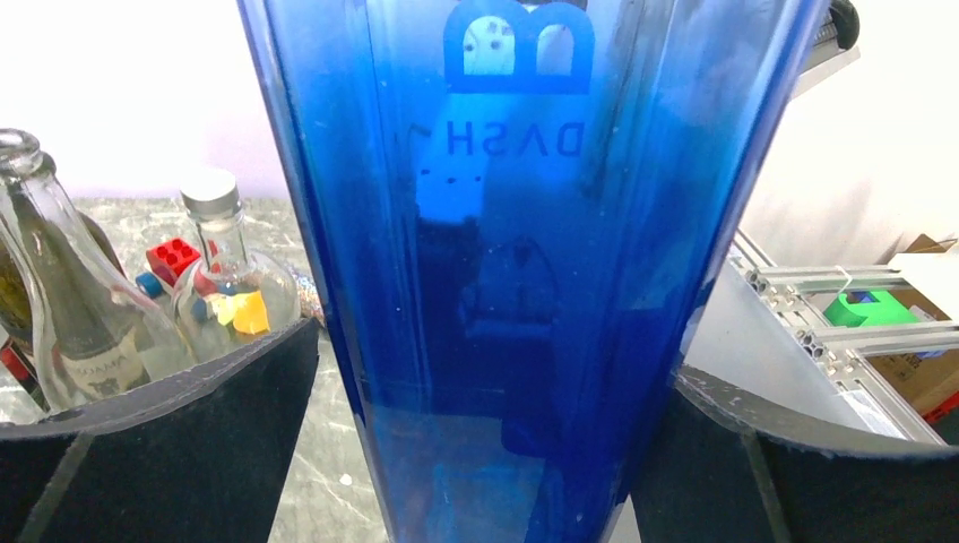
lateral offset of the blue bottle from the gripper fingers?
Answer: 1.3 cm to the right.
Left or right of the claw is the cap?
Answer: Left.
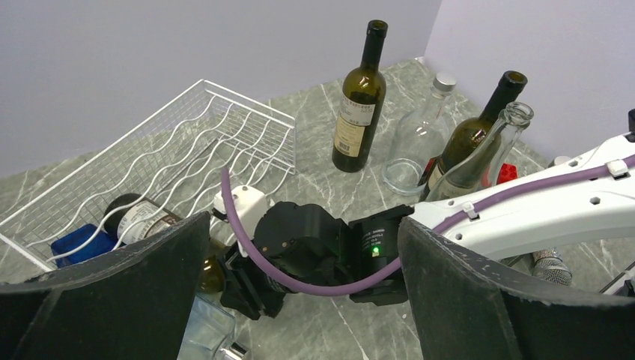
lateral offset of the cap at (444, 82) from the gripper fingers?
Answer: 19.1 cm to the right.
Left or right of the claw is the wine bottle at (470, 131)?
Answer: Right.
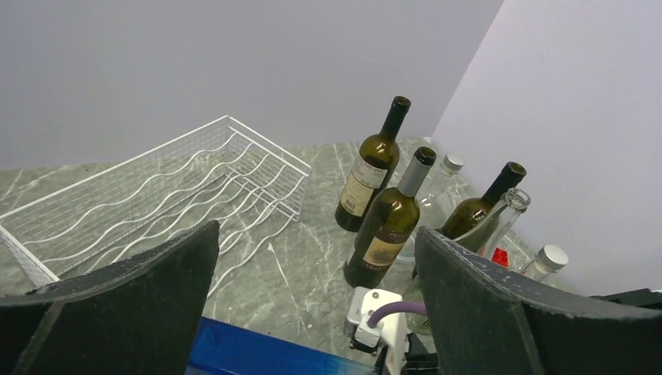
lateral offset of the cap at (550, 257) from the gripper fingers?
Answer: 29.1 cm to the right.
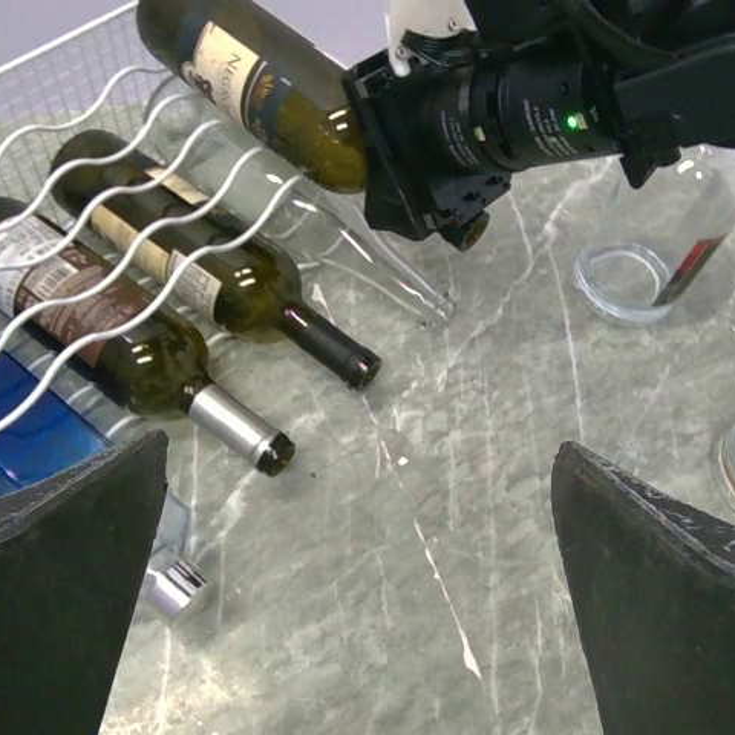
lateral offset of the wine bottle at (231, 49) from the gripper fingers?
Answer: 9.9 cm to the left.
